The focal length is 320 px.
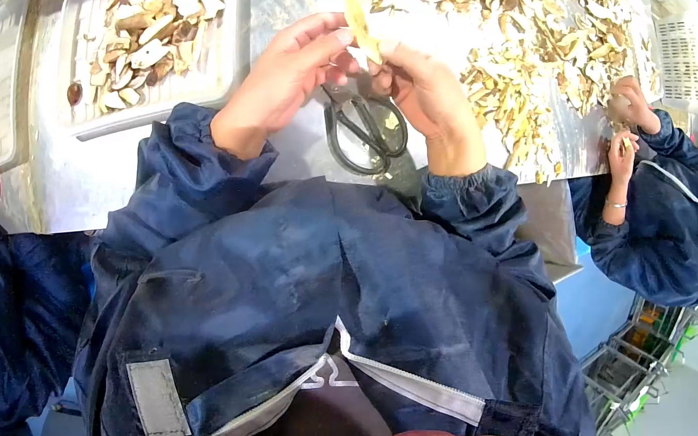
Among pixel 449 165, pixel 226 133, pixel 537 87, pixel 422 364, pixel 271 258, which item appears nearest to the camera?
pixel 422 364

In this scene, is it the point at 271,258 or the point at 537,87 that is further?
the point at 537,87

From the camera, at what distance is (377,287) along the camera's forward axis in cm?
18.7

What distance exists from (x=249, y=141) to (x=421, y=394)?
0.813 ft

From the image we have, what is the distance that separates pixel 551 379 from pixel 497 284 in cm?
10.1

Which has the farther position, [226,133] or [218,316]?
[226,133]

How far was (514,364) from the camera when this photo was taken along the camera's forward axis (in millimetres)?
177

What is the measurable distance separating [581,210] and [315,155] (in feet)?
2.536

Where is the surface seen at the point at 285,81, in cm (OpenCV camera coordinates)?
(-5.9, -11.7, 25.4)

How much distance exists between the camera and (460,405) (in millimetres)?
138

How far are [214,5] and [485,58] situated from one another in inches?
15.30

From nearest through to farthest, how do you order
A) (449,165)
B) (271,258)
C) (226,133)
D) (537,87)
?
1. (271,258)
2. (226,133)
3. (449,165)
4. (537,87)

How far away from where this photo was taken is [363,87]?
37.4cm

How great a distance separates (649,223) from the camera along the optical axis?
484 mm

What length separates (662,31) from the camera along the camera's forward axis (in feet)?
1.600

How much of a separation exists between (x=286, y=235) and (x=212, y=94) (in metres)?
0.230

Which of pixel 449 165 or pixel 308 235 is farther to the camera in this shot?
pixel 449 165

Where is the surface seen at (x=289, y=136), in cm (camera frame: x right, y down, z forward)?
(-7.4, -9.6, 36.6)

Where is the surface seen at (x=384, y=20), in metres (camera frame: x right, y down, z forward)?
(0.038, -0.258, 0.353)

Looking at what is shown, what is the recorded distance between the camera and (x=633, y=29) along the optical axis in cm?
47.6

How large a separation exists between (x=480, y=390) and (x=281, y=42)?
12.38 inches

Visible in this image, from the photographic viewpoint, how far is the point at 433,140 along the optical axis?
326 millimetres

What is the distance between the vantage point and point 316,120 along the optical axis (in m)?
0.372
